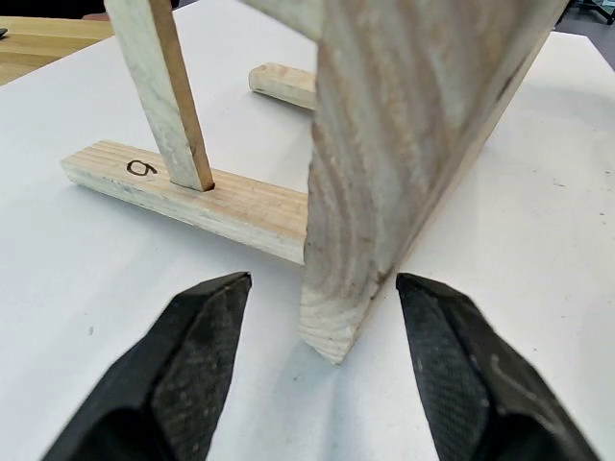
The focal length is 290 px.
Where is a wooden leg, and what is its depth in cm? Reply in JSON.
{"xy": [186, 146], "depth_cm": 13.9}
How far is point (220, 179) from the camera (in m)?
0.172
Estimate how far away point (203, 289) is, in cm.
7.7
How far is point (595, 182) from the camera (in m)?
0.218
